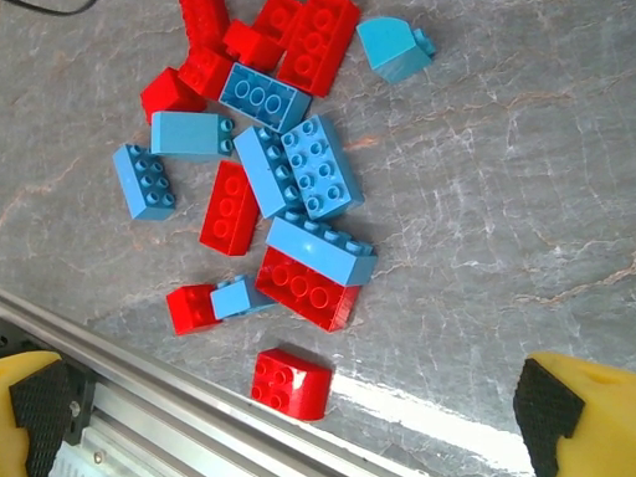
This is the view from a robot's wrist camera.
is the light blue lego at x=139, y=169 thinner than 8.9 cm across
Options: No | Yes
Yes
Camera-to-light blue studded plastic brick at x=257, y=96 range?
Options: 7.9 cm | 3.7 cm | 16.6 cm | 34.9 cm
34.9 cm
What is the longest dimension of the light blue lego at x=139, y=169?
Options: 10.1 cm | 6.7 cm | 22.8 cm | 15.1 cm
6.7 cm
Distance, the light blue lego at x=139, y=169 to the light blue studded plastic brick at x=257, y=96?
Options: 12.4 cm | 5.9 cm
12.4 cm
